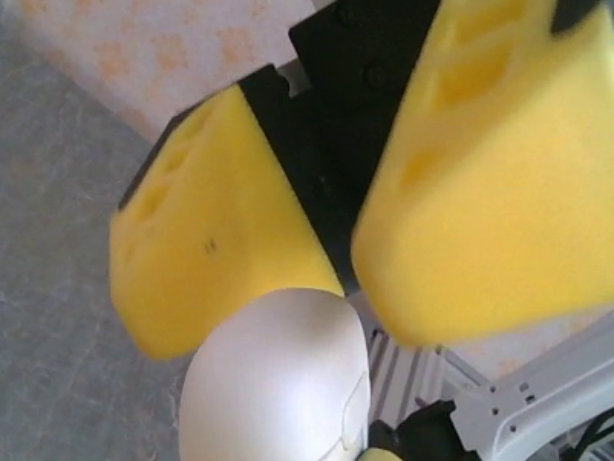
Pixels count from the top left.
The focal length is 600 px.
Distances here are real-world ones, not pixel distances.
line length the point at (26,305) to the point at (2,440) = 13 cm
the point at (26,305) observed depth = 51 cm
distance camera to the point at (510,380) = 48 cm
